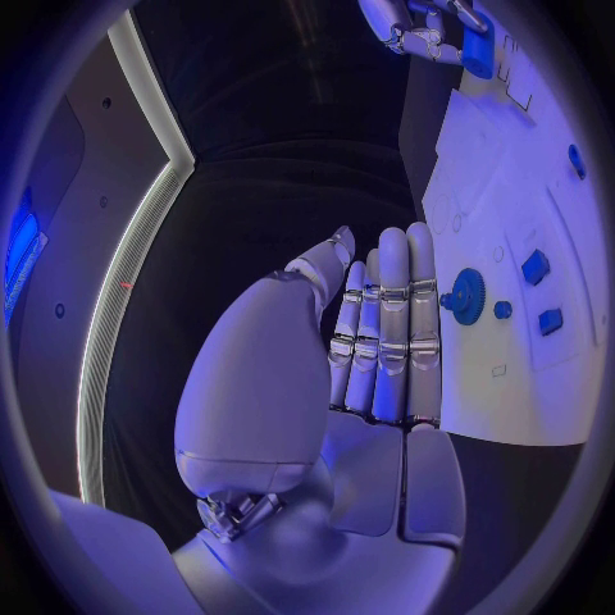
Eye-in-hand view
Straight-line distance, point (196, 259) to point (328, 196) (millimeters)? 751 millimeters
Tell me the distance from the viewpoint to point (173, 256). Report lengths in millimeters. 902 millimeters
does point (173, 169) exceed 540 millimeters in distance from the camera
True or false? True
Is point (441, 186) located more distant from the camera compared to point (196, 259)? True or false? False
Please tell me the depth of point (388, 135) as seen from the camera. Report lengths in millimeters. 755 millimeters
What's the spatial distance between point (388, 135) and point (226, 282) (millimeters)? 1097 millimeters
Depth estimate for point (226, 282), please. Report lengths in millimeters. 746 millimeters
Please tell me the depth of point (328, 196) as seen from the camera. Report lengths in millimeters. 750 millimeters
